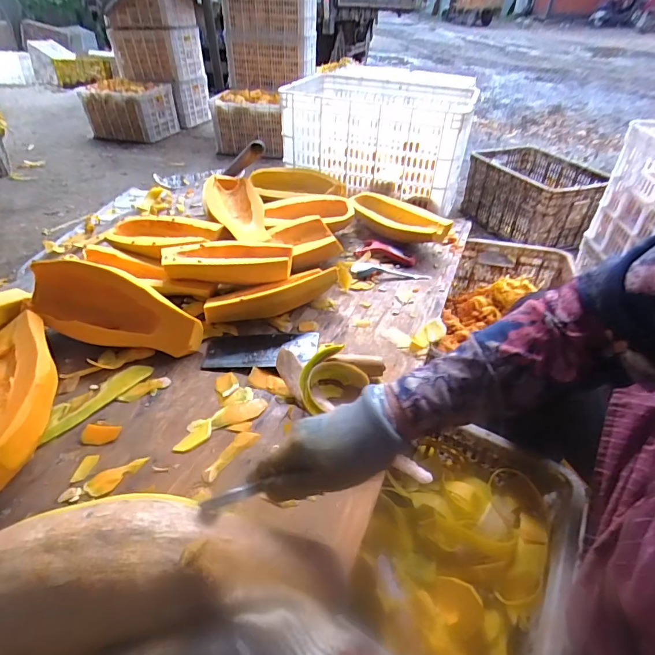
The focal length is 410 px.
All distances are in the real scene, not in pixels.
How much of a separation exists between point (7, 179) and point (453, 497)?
2694mm

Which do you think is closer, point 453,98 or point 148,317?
point 148,317

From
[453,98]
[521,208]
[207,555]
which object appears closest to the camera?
[207,555]

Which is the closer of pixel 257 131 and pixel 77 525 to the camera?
pixel 77 525

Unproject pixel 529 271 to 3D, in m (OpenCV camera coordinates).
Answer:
(0.571, -0.158, 1.167)

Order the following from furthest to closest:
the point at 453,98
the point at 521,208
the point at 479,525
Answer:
1. the point at 521,208
2. the point at 453,98
3. the point at 479,525

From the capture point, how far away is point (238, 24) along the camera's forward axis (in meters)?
2.34

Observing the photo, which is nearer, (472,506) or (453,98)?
(472,506)

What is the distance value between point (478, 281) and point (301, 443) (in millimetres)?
1012

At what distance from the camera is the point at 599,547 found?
1.264ft

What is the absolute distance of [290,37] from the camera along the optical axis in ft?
7.70

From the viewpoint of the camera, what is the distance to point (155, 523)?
319mm

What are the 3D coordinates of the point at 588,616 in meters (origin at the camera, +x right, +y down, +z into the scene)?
(0.219, 0.242, 0.345)

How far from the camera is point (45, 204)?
1.95 metres

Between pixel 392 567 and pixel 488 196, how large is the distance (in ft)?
5.46

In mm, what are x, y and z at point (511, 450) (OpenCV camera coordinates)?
(282, 189, 633)

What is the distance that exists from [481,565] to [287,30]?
2680 mm

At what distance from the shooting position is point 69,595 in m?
0.28

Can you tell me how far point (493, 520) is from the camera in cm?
57.1

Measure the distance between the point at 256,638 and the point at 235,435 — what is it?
10.30 inches

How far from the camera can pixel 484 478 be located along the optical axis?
2.146 ft

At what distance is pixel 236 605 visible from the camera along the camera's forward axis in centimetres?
28.3

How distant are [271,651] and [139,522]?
133 mm
